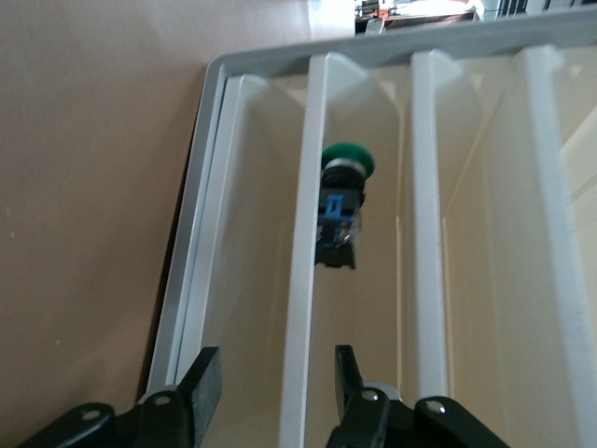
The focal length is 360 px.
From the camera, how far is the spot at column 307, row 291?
7.6 inches
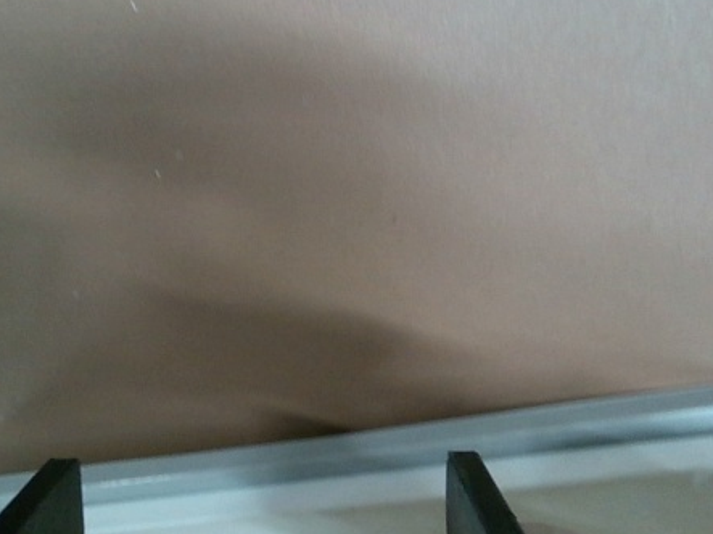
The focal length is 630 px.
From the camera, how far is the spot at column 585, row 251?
7.2 inches
